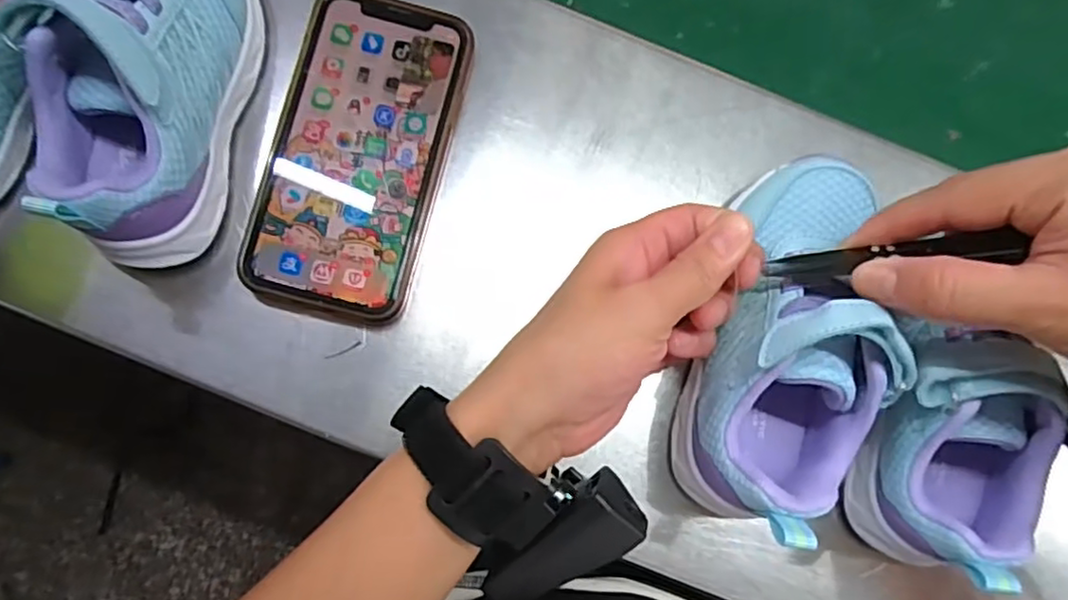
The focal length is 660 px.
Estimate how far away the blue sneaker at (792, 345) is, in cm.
27.4
